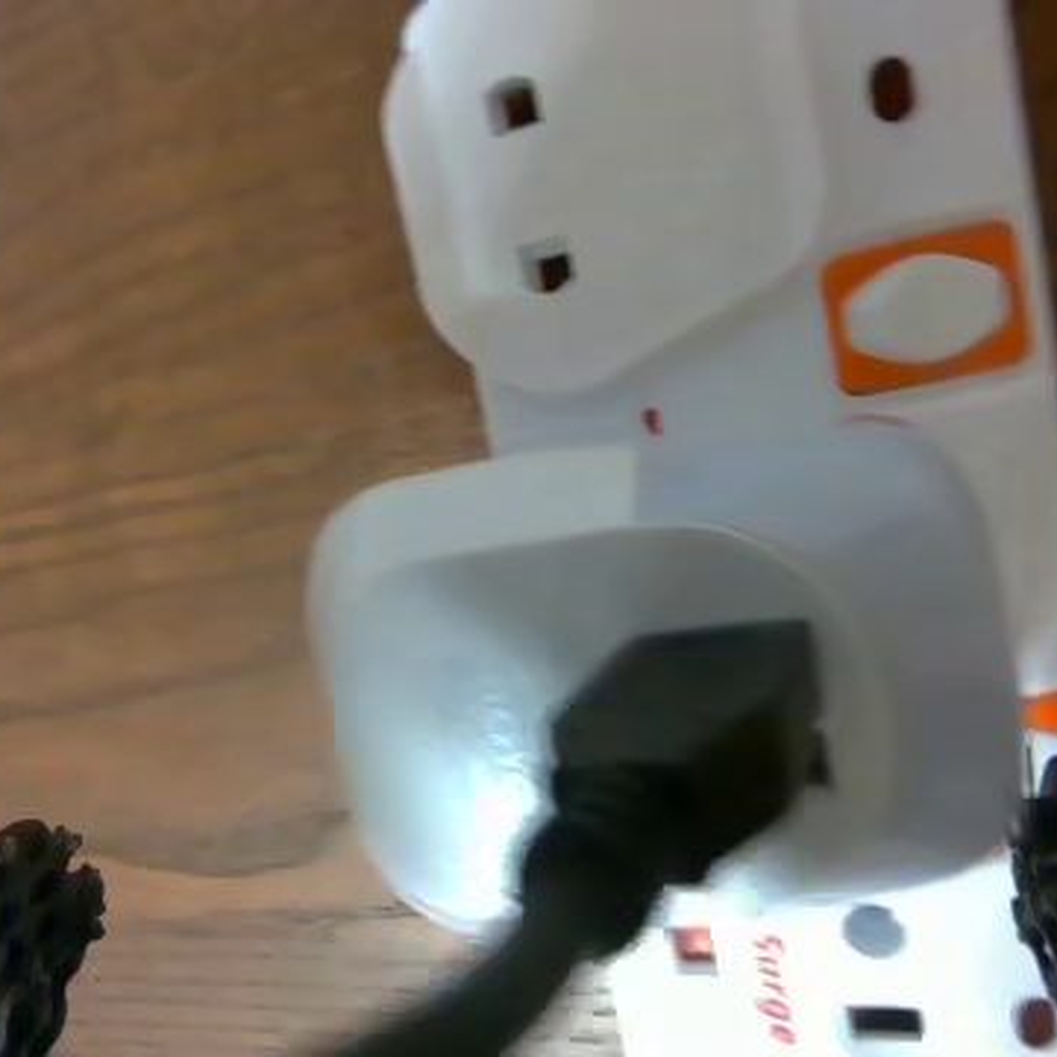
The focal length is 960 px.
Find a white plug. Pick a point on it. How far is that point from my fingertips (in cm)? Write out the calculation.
Where the fingertips would meet: at (511, 874), depth ~ 9.5 cm
White plug: at (612, 177), depth ~ 10.7 cm
Forward = object depth - fingertip depth = 10.7 - 9.5 = 1.2 cm
Right of the fingertips ~ 1.1 cm
Down from the fingertips ~ -7.4 cm
Straight-line distance = sqrt(forward**2 + right**2 + down**2) = sqrt(1.2**2 + 1.1**2 + (-7.4)**2) = 7.6 cm
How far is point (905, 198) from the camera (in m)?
0.102
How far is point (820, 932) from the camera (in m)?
0.118
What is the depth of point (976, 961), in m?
0.114
